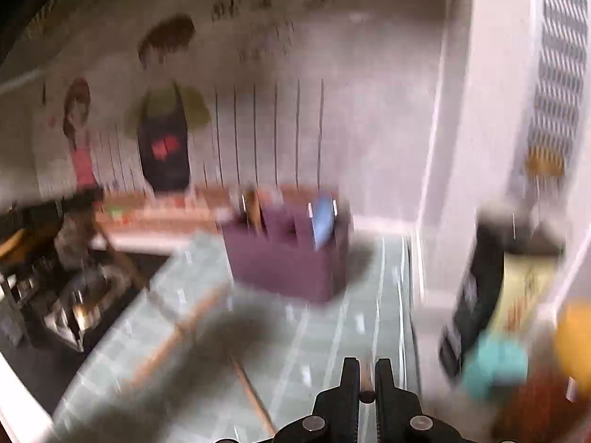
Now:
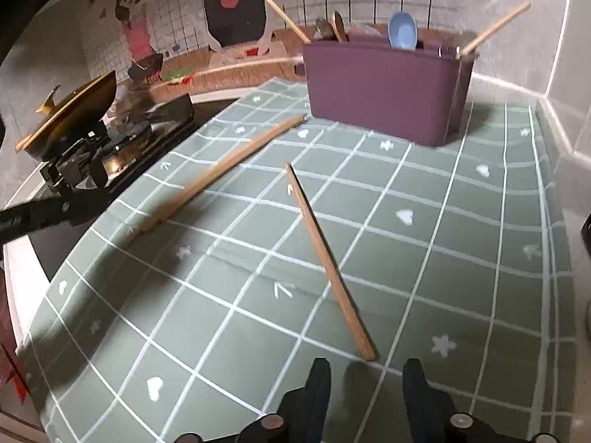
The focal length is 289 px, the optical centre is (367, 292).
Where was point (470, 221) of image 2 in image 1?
hidden
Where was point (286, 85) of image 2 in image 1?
[209, 239]
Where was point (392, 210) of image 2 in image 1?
[297, 367]
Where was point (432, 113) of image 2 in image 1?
[319, 283]
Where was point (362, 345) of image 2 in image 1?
out of view
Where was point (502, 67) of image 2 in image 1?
[380, 207]
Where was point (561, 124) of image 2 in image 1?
[422, 262]
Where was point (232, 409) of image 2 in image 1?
out of view
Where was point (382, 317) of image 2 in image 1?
hidden
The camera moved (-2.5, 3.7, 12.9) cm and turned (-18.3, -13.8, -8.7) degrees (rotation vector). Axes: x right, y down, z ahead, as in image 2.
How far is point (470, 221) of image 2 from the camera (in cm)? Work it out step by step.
Same point in image 1: hidden, so can't triangulate
Estimated depth ~ 21.0 cm
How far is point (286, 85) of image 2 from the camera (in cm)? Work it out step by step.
Same point in image 1: (209, 239)
Lens distortion: too large to triangulate
Estimated depth ~ 39.0 cm
